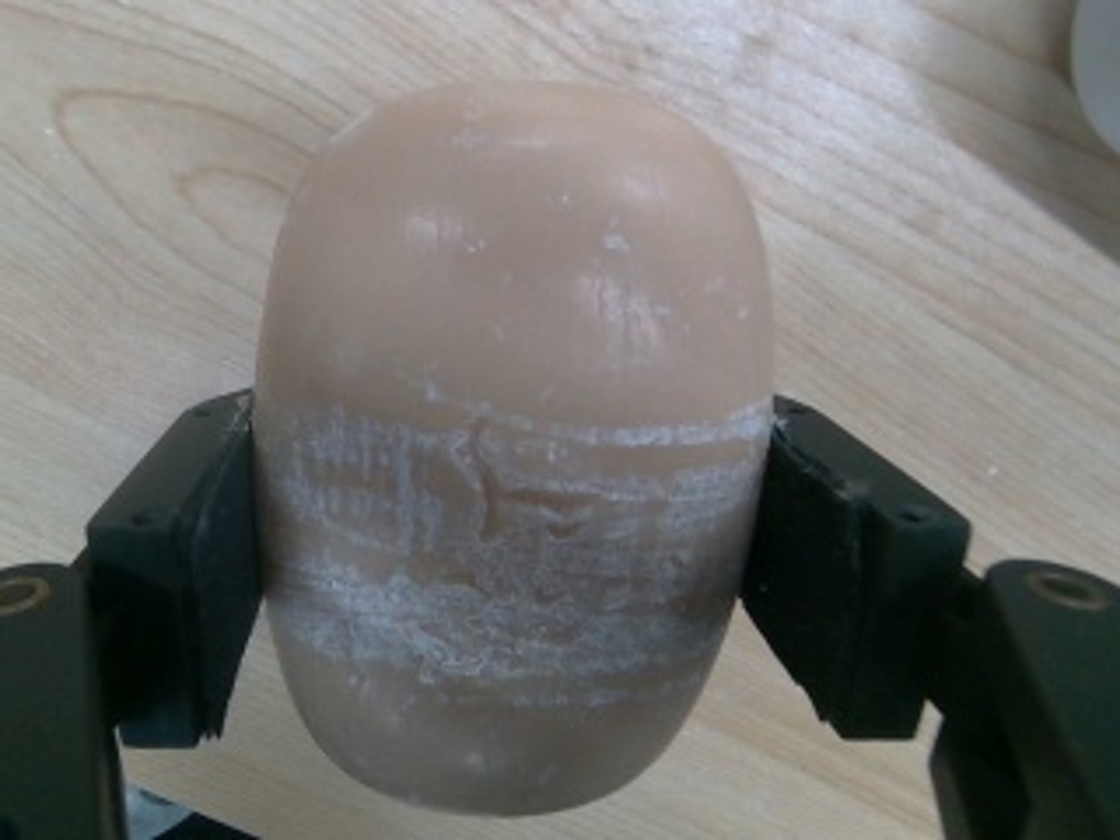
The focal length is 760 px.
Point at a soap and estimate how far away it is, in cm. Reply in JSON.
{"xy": [516, 435], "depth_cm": 7.0}
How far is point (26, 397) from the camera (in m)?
0.136
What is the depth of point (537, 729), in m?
0.081
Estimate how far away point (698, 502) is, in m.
0.077
